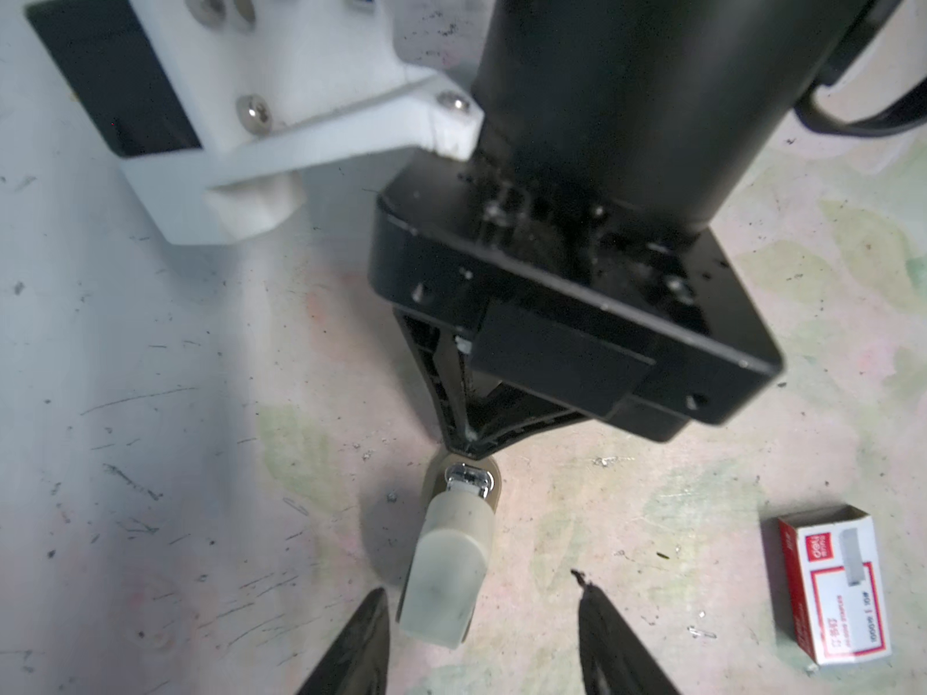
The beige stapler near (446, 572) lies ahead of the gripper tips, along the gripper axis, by 2 centimetres.
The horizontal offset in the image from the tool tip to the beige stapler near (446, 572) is 1 centimetre left.
